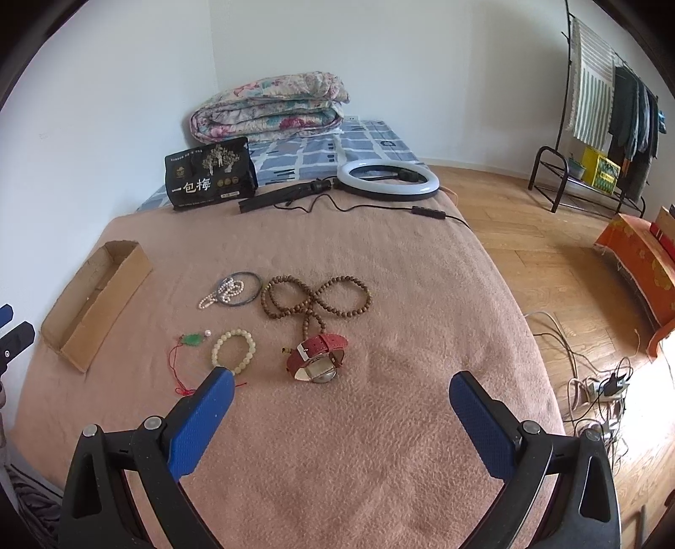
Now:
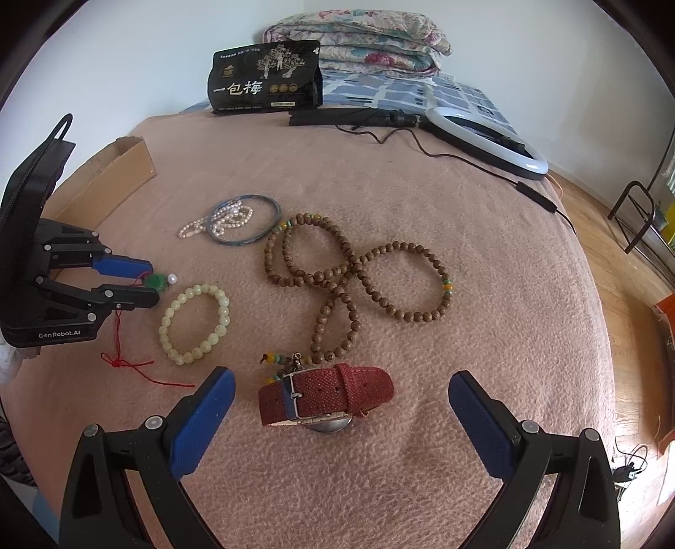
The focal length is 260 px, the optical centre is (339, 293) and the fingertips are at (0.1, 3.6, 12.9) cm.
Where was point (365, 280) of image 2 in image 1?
[321, 303]
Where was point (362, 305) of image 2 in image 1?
[324, 316]
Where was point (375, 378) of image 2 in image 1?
[337, 338]
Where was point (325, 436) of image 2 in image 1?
[325, 384]
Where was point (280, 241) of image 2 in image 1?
[268, 296]
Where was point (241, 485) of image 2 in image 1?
[289, 425]
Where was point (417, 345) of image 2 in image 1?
[358, 327]
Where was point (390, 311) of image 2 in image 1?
[339, 314]
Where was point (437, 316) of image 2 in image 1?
[365, 309]
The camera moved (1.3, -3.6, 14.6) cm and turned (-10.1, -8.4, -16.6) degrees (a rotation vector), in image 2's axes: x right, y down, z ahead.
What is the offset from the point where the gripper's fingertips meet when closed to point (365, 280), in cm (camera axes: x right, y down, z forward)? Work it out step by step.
In image 1: (321, 303)
Lens distortion: small
Without the rotation = (321, 303) rotated by (10.1, 8.4, 16.6) degrees = (363, 257)
Parallax in y = 257 − 280 = -23 px
Pixels from centre = 257 − 293 = -36 px
Depth = (focal length × move down − pixels from centre × move ahead) / parallax = (260 × (-3.6) − (-36) × 14.6) / (-23) = (-936 − (-525.6)) / (-23) = -410.4 / (-23) = 17.8 cm
Right of the camera = (x − centre x) × depth / focal length = (365 − 339) × 17.8 / 260 = 1.8 cm
Down from the camera = (y − centre y) × depth / focal length = (280 − 293) × 17.8 / 260 = -0.9 cm
From the fingertips = (right, down, depth) − fingertips = (1.8, -0.9, 17.8) − (0.1, 3.6, 12.9) = (1.7, -4.5, 4.9) cm
If I closed now, would that point be between the fingertips? no
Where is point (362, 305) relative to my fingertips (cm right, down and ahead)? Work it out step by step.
In image 1: (324, 316)
Lens distortion: small
Without the rotation = (324, 316) rotated by (10.1, 8.4, 16.6) degrees = (362, 271)
Parallax in y = 271 − 305 = -34 px
Pixels from centre = 271 − 293 = -22 px
Depth = (focal length × move down − pixels from centre × move ahead) / parallax = (260 × (-3.6) − (-22) × 14.6) / (-34) = (-936 − (-321.2)) / (-34) = -614.8 / (-34) = 18.1 cm
Right of the camera = (x − centre x) × depth / focal length = (362 − 339) × 18.1 / 260 = 1.6 cm
Down from the camera = (y − centre y) × depth / focal length = (305 − 293) × 18.1 / 260 = 0.8 cm
From the fingertips = (right, down, depth) − fingertips = (1.6, 0.8, 18.1) − (0.1, 3.6, 12.9) = (1.5, -2.8, 5.2) cm
If I closed now, would that point be between the fingertips? no
